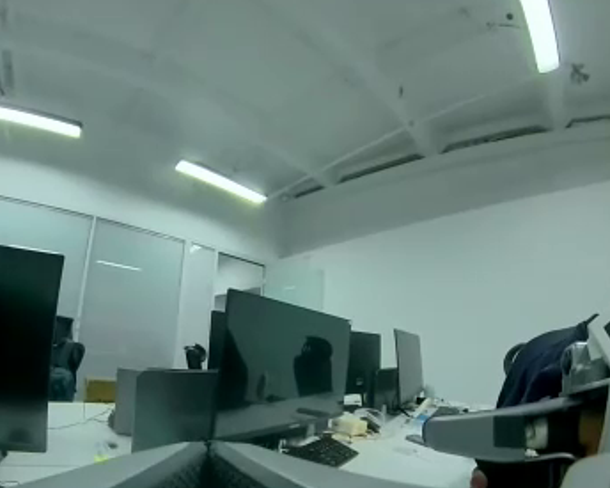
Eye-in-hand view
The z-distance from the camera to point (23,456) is 0.26 meters.
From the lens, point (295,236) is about 4.77 meters away.
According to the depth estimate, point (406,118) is 3.09 meters from the camera.
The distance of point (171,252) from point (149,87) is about 1.97 meters.
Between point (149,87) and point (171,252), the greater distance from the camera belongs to point (171,252).
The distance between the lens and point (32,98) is 2.04 meters.
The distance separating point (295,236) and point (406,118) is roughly 2.48 meters.
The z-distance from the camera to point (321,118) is 3.36 meters.
